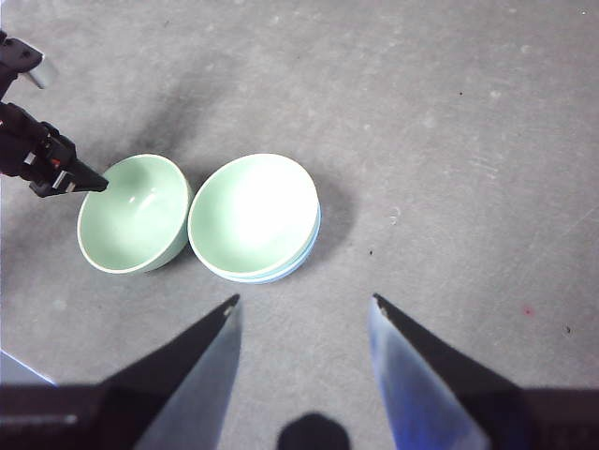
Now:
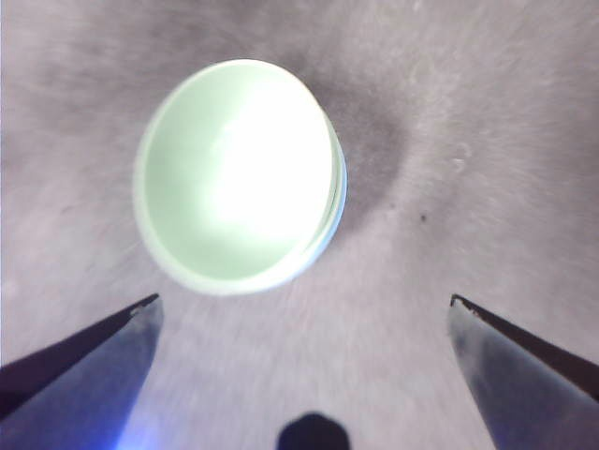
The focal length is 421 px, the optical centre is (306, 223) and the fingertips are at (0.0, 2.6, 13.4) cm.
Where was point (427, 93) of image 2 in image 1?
[372, 177]
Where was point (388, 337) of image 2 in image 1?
[347, 331]
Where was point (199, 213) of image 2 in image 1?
[222, 238]
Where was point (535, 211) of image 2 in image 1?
[442, 248]
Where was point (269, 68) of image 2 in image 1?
[283, 159]
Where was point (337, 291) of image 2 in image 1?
[312, 301]
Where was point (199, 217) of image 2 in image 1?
[222, 240]
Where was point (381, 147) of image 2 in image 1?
[343, 208]
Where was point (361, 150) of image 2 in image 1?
[330, 210]
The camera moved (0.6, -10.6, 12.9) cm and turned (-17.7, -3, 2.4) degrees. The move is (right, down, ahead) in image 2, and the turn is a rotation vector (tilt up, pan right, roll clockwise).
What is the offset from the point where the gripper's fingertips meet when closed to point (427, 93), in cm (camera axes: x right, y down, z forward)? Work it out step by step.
Same point in image 1: (372, 177)
Lens distortion: small
Without the rotation = (372, 177) rotated by (17.7, 3, -2.4) degrees = (397, 31)
Disparity in y = 31 - 93 = -62 px
Pixels from centre = 31 - 223 = -192 px
Depth = (focal length * move down - pixels from centre * move ahead) / disparity = (421 * (-10.6) - (-192) * 12.9) / (-62) = (-4462.6 - (-2476.8)) / (-62) = -1985.8 / (-62) = 32.0 cm
Right of the camera = (x - centre x) * depth / focal length = (427 - 306) * 32.0 / 421 = 9.2 cm
Down from the camera = (y - centre y) * depth / focal length = (93 - 223) * 32.0 / 421 = -9.9 cm
Offset = (right, down, depth) - fingertips = (9.2, -9.9, 32.0) - (0.0, 2.6, 13.4) = (9.2, -12.5, 18.6) cm
Between the fingers? no
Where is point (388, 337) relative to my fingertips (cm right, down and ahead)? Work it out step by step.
Same point in image 1: (347, 331)
Lens distortion: small
Without the rotation = (347, 331) rotated by (17.7, 3, -2.4) degrees = (370, 197)
Disparity in y = 197 - 337 = -140 px
Pixels from centre = 197 - 223 = -26 px
Depth = (focal length * move down - pixels from centre * move ahead) / disparity = (421 * (-10.6) - (-26) * 12.9) / (-140) = (-4462.6 - (-335.4)) / (-140) = -4127.2 / (-140) = 29.5 cm
Right of the camera = (x - centre x) * depth / focal length = (388 - 306) * 29.5 / 421 = 5.7 cm
Down from the camera = (y - centre y) * depth / focal length = (337 - 223) * 29.5 / 421 = 8.0 cm
Offset = (right, down, depth) - fingertips = (5.7, 8.0, 29.5) - (0.0, 2.6, 13.4) = (5.7, 5.4, 16.1) cm
Between the fingers? no
